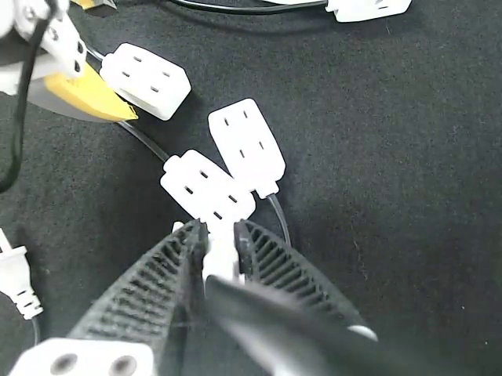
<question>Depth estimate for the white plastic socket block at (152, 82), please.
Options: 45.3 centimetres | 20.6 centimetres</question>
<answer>20.6 centimetres</answer>
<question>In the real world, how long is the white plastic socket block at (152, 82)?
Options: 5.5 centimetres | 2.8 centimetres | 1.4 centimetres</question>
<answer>5.5 centimetres</answer>
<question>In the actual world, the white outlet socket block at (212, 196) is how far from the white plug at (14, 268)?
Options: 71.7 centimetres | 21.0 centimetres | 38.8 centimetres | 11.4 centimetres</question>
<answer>11.4 centimetres</answer>
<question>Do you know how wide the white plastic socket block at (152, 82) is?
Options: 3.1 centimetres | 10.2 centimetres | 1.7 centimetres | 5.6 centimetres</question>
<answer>3.1 centimetres</answer>
